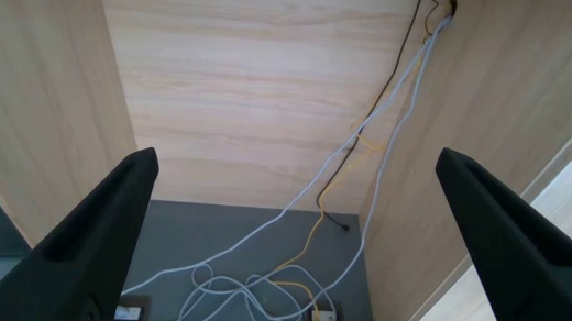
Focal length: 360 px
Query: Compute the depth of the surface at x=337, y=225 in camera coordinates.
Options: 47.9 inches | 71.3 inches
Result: 47.9 inches
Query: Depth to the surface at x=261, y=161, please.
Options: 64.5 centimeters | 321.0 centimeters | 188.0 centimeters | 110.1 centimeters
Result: 110.1 centimeters
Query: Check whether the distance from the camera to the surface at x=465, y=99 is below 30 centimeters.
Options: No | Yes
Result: No
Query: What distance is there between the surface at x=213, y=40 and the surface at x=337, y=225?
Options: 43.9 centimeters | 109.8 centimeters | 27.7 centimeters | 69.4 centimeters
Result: 69.4 centimeters
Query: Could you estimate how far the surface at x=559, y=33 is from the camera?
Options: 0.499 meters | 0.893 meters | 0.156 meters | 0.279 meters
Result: 0.499 meters
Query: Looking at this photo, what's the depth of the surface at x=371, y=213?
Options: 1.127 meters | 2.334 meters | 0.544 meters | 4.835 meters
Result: 1.127 meters
